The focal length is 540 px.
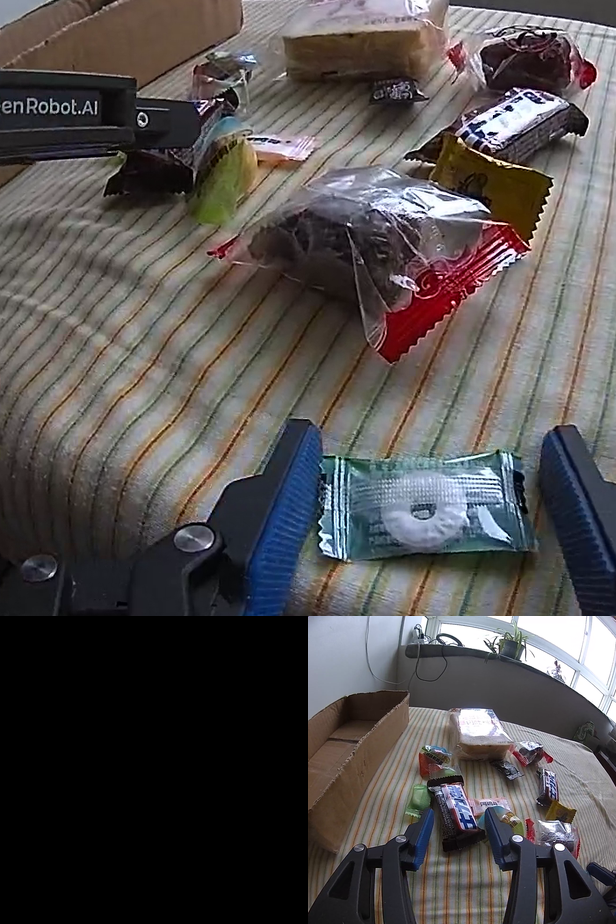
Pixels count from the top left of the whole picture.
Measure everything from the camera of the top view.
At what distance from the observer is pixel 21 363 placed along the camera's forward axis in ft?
0.55

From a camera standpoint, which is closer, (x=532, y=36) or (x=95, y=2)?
(x=532, y=36)

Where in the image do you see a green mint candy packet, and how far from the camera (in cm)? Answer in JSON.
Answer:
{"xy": [428, 517], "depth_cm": 10.6}

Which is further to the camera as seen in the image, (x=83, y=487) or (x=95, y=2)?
(x=95, y=2)

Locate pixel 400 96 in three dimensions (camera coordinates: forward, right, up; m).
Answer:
(0.238, 0.040, 0.099)

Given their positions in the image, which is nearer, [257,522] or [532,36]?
[257,522]

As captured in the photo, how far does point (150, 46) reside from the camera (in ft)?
1.03

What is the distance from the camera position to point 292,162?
0.22m

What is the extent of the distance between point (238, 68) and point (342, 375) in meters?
0.21

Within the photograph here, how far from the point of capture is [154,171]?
0.21 metres

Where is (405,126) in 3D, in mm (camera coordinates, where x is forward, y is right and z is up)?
(235, 42, 83)

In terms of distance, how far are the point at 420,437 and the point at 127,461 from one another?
0.248 feet

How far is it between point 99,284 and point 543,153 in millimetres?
183

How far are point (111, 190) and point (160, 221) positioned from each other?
3.3 centimetres

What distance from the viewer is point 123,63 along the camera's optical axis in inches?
11.89

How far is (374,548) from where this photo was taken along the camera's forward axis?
0.349 feet

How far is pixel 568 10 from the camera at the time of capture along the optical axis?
0.61 metres

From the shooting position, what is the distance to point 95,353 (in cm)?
16.4
